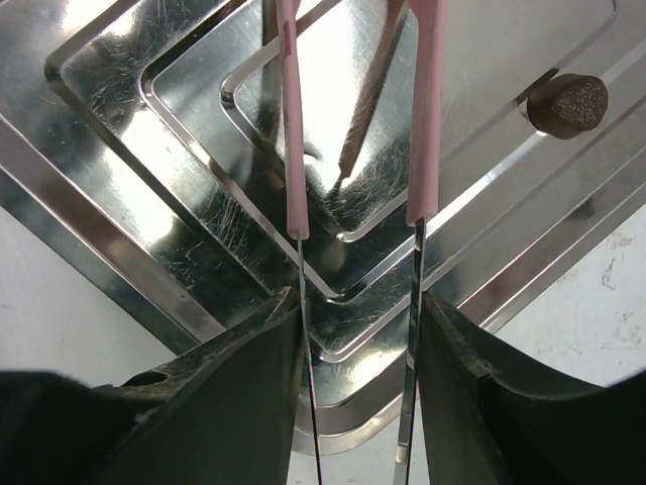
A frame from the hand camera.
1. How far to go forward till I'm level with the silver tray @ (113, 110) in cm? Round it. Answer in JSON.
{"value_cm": 7}
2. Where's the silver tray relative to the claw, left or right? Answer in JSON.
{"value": "left"}
